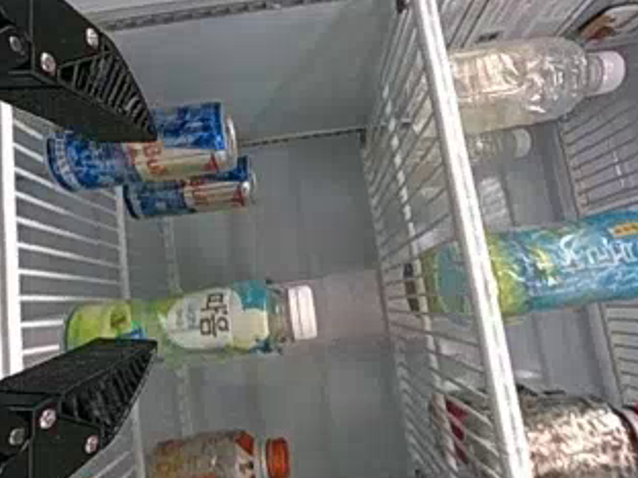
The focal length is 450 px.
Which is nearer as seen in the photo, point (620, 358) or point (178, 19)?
point (178, 19)

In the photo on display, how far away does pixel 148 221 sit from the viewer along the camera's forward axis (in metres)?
0.58

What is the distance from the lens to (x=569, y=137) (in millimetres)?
611

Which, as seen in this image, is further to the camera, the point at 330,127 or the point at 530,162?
the point at 530,162

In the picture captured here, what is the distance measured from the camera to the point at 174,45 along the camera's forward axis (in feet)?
1.19

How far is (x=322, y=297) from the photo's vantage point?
1.940 feet

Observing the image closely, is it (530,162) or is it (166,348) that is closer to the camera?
(166,348)

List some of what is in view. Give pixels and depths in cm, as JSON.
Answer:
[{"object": "green bottle", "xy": [217, 319], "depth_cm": 31.0}]

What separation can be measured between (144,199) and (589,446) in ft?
1.41

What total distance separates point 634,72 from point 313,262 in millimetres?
431

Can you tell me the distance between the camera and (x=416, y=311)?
1.457ft

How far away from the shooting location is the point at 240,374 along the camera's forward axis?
604 mm

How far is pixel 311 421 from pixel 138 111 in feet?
1.75

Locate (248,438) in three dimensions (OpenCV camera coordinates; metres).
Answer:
(-0.070, 0.197, 0.436)

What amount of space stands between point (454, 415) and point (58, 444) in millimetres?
347

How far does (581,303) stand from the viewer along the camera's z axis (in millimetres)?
321

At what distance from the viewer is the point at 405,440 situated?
586 millimetres

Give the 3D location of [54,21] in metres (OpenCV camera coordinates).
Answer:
(-0.073, -0.060, 0.119)
